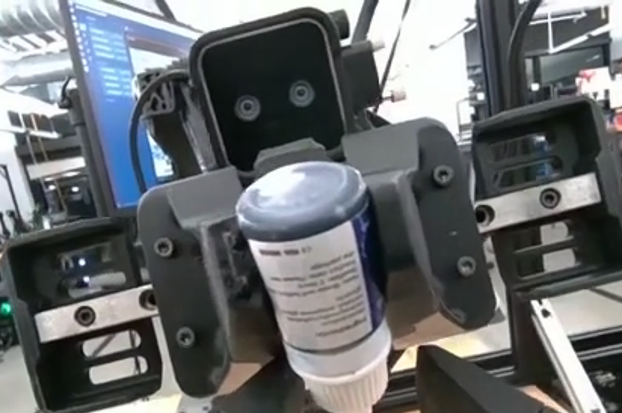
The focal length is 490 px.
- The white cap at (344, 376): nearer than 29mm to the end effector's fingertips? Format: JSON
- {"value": true}
